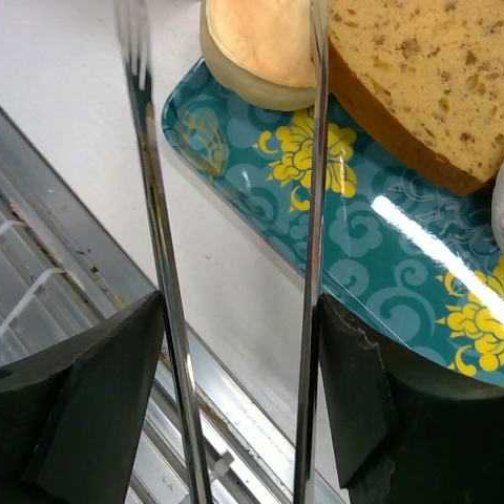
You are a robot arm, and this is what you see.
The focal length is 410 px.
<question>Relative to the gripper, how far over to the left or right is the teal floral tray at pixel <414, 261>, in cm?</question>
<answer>8.9 cm to the right.</answer>
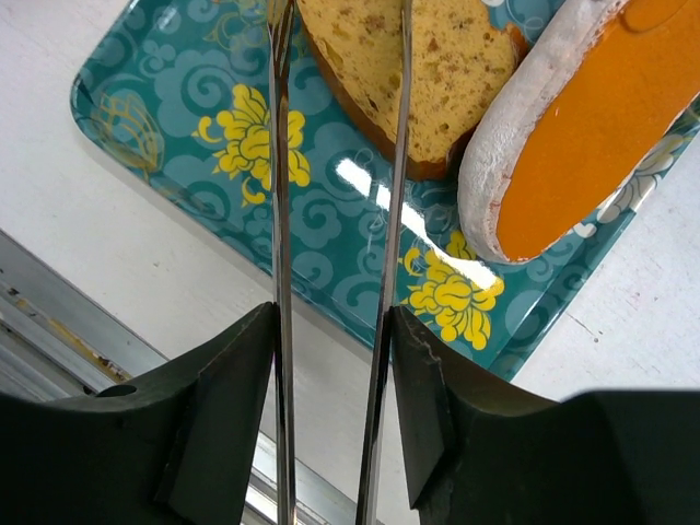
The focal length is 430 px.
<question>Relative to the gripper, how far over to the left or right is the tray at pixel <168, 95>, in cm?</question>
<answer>8.9 cm to the left.</answer>
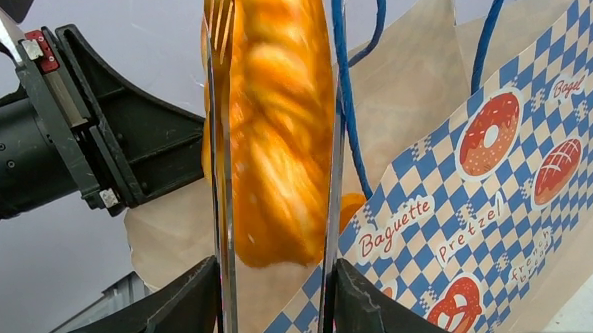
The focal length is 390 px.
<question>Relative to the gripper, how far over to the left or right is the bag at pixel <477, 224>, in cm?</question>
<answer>11.4 cm to the right.</answer>
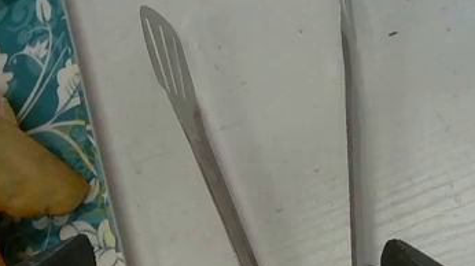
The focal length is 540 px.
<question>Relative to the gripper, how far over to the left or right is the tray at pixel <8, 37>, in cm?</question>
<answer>17.4 cm to the left.</answer>
